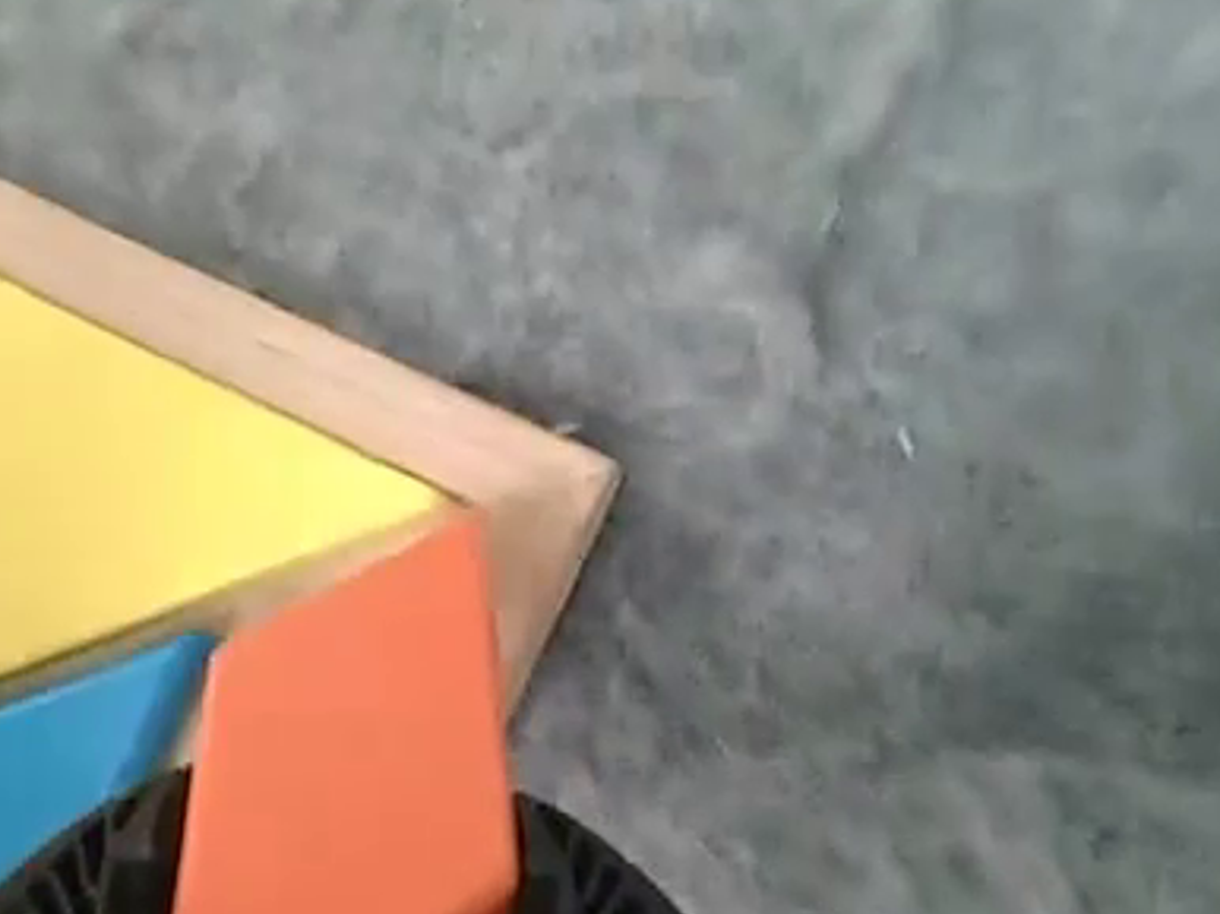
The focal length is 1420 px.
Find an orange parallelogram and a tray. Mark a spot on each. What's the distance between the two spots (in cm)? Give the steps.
Orange parallelogram: pixel (320, 798), depth ≈ 11.7 cm
Tray: pixel (554, 526), depth ≈ 15.0 cm
Offset across the image ≈ 3.3 cm
Depth offset = 15.0 - 11.7 = 3.3 cm
Straight-line distance = √(offset across the image² + depth offset²) = √(3.3² + 3.3²) = 4.7 cm
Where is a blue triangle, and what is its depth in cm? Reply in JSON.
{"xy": [67, 754], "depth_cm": 16.5}
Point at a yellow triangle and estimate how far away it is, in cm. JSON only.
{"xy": [45, 466], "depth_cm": 16.7}
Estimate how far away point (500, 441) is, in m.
0.152
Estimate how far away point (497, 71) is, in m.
0.162
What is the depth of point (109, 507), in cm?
16.5
